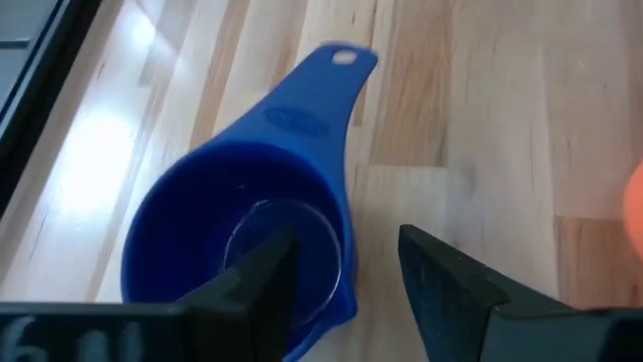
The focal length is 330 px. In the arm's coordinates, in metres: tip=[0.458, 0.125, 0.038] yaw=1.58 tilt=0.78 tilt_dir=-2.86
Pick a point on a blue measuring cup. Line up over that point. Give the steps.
Blue measuring cup: pixel (255, 184)
Spot straight below the gripper: (371, 261)
Gap right in the image ≈ -0.043 m
Gap up in the image ≈ 0.028 m
Image right, in the arm's axes = (cos(yaw), sin(yaw)) = (cos(1.58), sin(1.58)) = (-0.009, 1.000)
Image up, in the arm's axes = (-sin(yaw), cos(yaw)) = (-1.000, -0.009)
Move = gap right × image right + gap up × image up = -0.043 × (-0.009, 1.000) + 0.028 × (-1.000, -0.009) = (-0.028, -0.043) m
Goal = tip + move = (0.458, 0.125) + (-0.028, -0.043) = (0.430, 0.082) m
Length of the move = √((-0.028)² + (-0.043)²) = 0.051 m
Lined up to begin with (within 0.02 m)? 0.051 ≥ 0.02, so no
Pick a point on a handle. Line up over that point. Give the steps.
Handle: pixel (297, 120)
Spot straight below the gripper: (371, 261)
Gap right in the image ≈ -0.017 m
Gap up in the image ≈ 0.043 m
Image right, in the arm's axes = (cos(yaw), sin(yaw)) = (cos(1.58), sin(1.58)) = (-0.009, 1.000)
Image up, in the arm's axes = (-sin(yaw), cos(yaw)) = (-1.000, -0.009)
Move = gap right × image right + gap up × image up = -0.017 × (-0.009, 1.000) + 0.043 × (-1.000, -0.009) = (-0.043, -0.017) m
Goal = tip + move = (0.458, 0.125) + (-0.043, -0.017) = (0.415, 0.108) m
Length of the move = √((-0.043)² + (-0.017)²) = 0.046 m
Lined up to begin with (within 0.02 m)? 0.046 ≥ 0.02, so no
